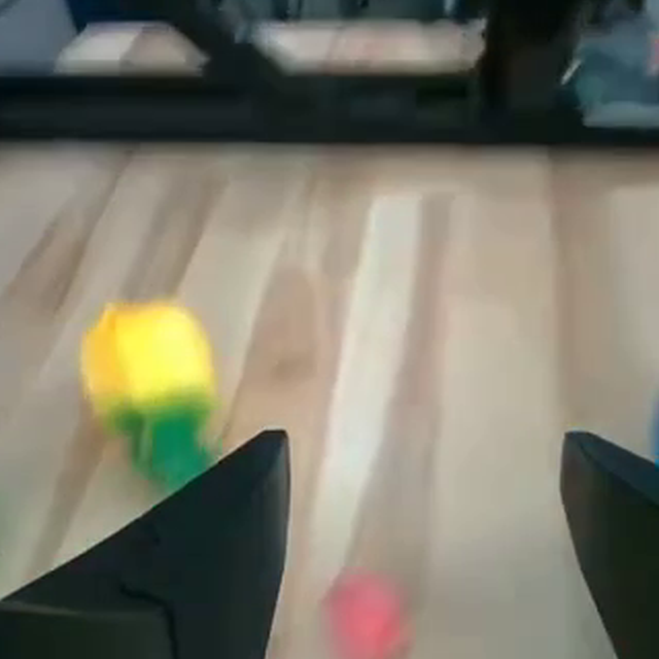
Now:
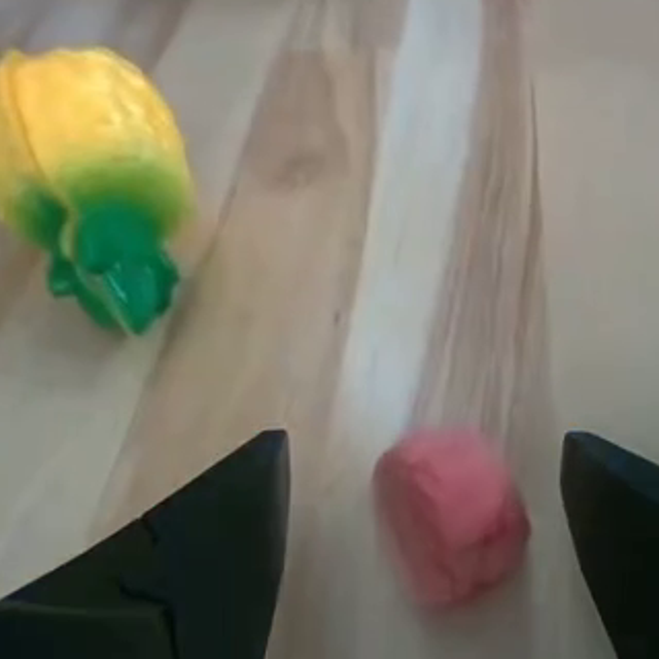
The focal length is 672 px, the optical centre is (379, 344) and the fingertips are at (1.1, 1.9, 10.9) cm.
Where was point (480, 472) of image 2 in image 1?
[380, 600]
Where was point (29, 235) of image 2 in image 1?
[117, 428]
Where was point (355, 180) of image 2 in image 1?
[323, 381]
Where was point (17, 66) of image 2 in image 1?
[115, 317]
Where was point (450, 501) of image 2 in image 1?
[364, 615]
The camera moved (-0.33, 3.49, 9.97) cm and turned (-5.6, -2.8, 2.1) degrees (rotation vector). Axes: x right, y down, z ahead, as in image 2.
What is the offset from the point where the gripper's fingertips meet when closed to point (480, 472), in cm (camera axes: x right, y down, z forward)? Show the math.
Match in image 1: (380, 600)
Lens distortion: small
With the camera's turn undone = (380, 600) rotated by (5.6, 2.8, -2.1) degrees = (420, 527)
Disparity in x = 420 - 480 = -60 px
Pixels from centre = 420 - 379 = 41 px
Depth = (focal length * move right - pixels from centre * move ahead) / disparity = (672 * (-0.33) - 41 * 9.97) / (-60) = (-221.76 - 408.77) / (-60) = -630.53 / (-60) = 10.5 cm
Right of the camera = (x - centre x) * depth / focal length = (480 - 379) * 10.5 / 672 = 1.6 cm
Down from the camera = (y - centre y) * depth / focal length = (472 - 344) * 10.5 / 672 = 2.0 cm
From the fingertips = (right, down, depth) - fingertips = (1.6, 2.0, 10.5) - (1.1, 1.9, 10.9) = (0.5, 0.1, -0.4) cm
If I closed now, would that point be between the fingertips? yes
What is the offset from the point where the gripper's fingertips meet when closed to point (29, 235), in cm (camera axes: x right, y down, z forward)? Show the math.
Match in image 1: (117, 428)
Lens distortion: small
With the camera's turn undone = (117, 428) rotated by (5.6, 2.8, -2.1) degrees = (158, 370)
Disparity in y = 370 - 235 = 135 px
Pixels from centre = 370 - 344 = 26 px
Depth = (focal length * move down - pixels from centre * move ahead) / disparity = (672 * 3.49 - 26 * 9.97) / 135 = (2345.28 - 259.22) / 135 = 2086.06 / 135 = 15.5 cm
Right of the camera = (x - centre x) * depth / focal length = (29 - 379) * 15.5 / 672 = -8.1 cm
Down from the camera = (y - centre y) * depth / focal length = (235 - 344) * 15.5 / 672 = -2.5 cm
From the fingertips = (right, down, depth) - fingertips = (-8.1, -2.5, 15.5) - (1.1, 1.9, 10.9) = (-9.2, -4.4, 4.6) cm
If I closed now, would that point be between the fingertips? no
